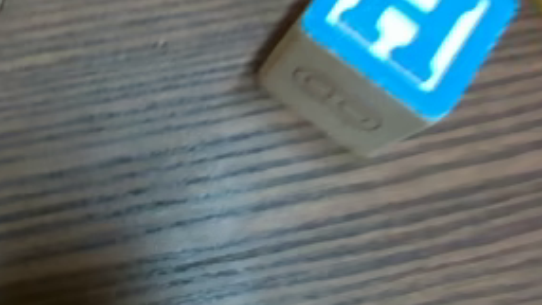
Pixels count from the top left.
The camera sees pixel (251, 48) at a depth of 14.1 centimeters.
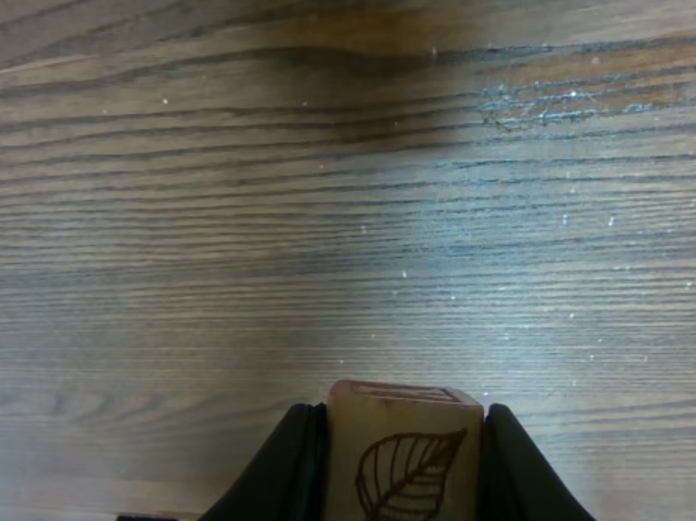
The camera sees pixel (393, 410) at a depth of 8.6 centimeters.
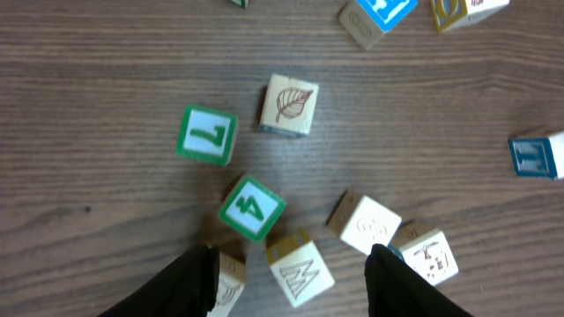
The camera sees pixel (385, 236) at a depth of 17.5 centimeters.
